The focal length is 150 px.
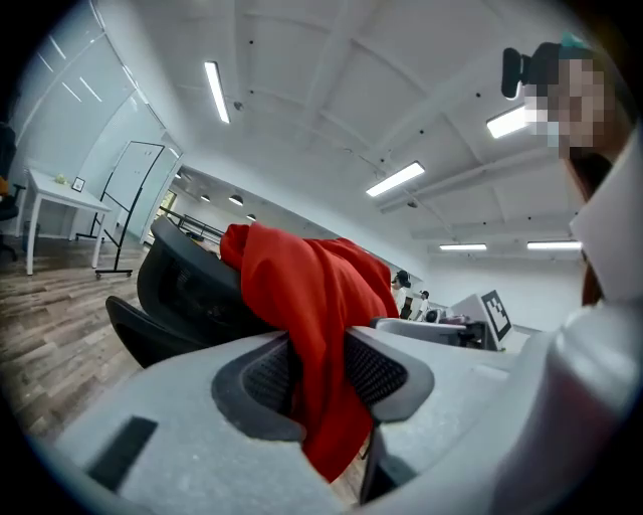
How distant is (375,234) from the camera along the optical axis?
14.248 ft

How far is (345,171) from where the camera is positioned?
361.4 centimetres

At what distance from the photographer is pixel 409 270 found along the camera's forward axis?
188.97 inches

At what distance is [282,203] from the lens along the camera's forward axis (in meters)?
3.50

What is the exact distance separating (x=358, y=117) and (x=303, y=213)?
2.38 metres

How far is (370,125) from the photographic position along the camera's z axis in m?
2.17

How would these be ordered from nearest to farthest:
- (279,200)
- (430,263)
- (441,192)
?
(441,192) → (279,200) → (430,263)

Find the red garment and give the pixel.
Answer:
(311, 293)

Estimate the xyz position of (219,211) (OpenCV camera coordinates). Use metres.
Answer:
(-4.465, -1.876, 5.781)

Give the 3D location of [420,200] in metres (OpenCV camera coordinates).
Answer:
(2.246, -1.228, 2.993)

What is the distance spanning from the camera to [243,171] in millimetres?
3159

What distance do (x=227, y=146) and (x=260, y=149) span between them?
34.23 inches

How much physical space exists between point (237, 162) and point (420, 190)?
4.29 metres

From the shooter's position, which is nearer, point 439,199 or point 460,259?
point 439,199

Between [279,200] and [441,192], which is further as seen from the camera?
[279,200]

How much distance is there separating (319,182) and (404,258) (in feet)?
11.75

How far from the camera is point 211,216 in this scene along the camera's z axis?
5.67 meters

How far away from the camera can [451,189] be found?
7.386 ft
